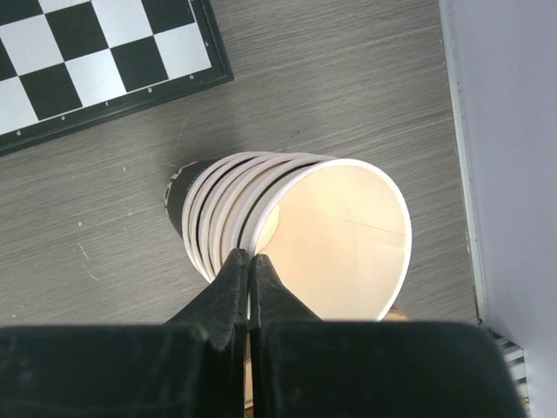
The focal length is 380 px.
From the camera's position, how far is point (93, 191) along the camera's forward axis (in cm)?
32.0

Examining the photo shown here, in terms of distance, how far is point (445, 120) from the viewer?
39.1cm

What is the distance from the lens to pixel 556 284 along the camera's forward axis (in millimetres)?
385

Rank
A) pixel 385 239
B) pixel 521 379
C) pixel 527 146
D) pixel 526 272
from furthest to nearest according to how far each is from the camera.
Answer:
pixel 521 379, pixel 526 272, pixel 527 146, pixel 385 239

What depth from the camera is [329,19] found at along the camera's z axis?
34.4 cm

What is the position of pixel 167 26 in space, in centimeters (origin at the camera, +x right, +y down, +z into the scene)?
(-8.8, -14.4, 29.4)

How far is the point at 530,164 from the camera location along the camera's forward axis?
364 mm

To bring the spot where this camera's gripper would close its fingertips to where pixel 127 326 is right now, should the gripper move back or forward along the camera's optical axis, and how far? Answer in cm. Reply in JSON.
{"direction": "back", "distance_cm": 11.6}

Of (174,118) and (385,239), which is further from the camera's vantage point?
(174,118)

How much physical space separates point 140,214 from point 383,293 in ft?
0.758

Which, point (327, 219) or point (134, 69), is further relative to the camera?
point (134, 69)

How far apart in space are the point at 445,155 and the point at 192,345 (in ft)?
1.342

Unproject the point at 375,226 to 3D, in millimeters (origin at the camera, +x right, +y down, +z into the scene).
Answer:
(49, 9, 194)

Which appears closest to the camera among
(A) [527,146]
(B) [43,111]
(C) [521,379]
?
(B) [43,111]

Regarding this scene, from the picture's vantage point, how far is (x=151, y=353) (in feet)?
0.103

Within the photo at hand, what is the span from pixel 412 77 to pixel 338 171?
0.242 metres

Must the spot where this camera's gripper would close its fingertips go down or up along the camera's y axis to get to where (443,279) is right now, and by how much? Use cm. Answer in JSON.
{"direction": "down", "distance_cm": 5.8}

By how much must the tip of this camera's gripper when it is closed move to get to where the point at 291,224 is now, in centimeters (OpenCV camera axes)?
(1.9, -1.1, 7.4)

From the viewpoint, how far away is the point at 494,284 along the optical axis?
463 mm

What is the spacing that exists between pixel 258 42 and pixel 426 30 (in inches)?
6.47

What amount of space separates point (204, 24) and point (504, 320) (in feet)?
1.558

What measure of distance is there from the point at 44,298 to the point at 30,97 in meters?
0.175

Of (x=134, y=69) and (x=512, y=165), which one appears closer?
(x=134, y=69)

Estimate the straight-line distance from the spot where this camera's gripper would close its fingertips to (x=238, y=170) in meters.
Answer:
0.059

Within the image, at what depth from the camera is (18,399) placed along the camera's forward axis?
2.8 centimetres

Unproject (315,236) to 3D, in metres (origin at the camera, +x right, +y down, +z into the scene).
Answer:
(0.021, 0.015, 0.214)

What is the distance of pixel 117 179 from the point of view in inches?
12.74
